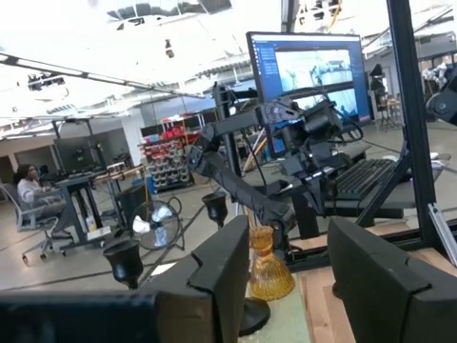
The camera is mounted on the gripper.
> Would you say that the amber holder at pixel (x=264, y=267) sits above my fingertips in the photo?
No.
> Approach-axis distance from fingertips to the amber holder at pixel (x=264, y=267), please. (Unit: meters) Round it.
Along the gripper's pointing direction, the amber holder at pixel (x=264, y=267) lies ahead of the fingertips by 0.28 m.
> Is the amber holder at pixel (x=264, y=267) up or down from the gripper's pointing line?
To aim directly at the amber holder at pixel (x=264, y=267), the end effector must shift, in its own frame, down.
